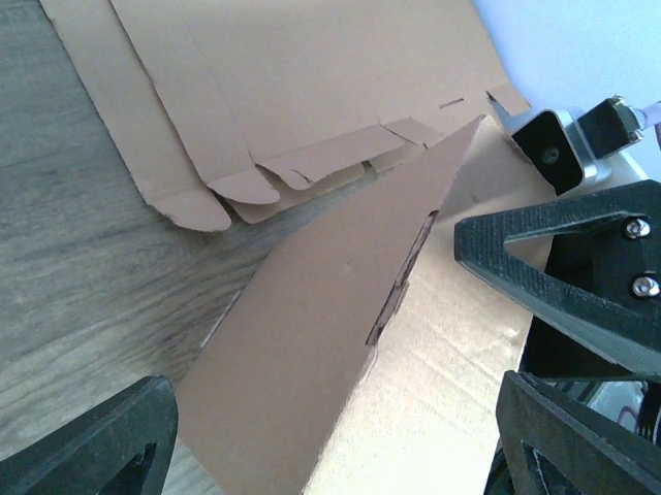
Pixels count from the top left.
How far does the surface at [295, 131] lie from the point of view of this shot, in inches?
Approx. 17.4in
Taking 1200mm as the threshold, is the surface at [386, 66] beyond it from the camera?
No
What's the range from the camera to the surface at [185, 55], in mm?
Approx. 396mm
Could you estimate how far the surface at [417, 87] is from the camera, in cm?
Approx. 55.3cm
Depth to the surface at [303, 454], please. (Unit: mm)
Approx. 127mm
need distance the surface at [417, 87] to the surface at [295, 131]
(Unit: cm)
Approx. 21.5cm
